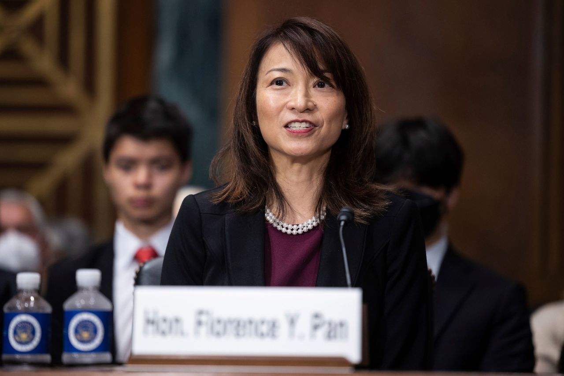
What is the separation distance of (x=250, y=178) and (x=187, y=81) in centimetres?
707

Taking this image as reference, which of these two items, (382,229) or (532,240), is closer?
(382,229)

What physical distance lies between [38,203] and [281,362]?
8.96 meters

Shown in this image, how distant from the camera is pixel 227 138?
4465 mm

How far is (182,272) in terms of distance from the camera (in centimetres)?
394

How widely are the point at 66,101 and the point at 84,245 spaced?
1224mm

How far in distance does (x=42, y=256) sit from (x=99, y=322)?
5.04m

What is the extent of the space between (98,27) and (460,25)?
2655 mm

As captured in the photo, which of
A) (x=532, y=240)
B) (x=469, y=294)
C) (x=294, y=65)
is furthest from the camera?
(x=532, y=240)

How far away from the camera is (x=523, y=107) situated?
34.2 feet

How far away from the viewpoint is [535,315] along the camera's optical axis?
7234 millimetres

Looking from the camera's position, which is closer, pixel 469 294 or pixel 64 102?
pixel 469 294

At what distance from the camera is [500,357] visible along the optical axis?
18.4 feet

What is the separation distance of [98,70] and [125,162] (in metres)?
5.32

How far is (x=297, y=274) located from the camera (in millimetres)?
3924

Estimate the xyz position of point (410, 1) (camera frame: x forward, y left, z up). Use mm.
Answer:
(10664, -826, 1195)

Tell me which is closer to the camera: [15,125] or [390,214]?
[390,214]

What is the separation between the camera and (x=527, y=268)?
1036 centimetres

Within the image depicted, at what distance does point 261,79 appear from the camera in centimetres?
405

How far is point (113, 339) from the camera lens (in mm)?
5531

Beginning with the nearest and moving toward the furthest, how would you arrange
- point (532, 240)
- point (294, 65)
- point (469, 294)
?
point (294, 65)
point (469, 294)
point (532, 240)

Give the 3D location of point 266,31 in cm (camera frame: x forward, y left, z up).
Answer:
(418, 4, 39)

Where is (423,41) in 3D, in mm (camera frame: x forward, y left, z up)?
(10602, -903, 938)
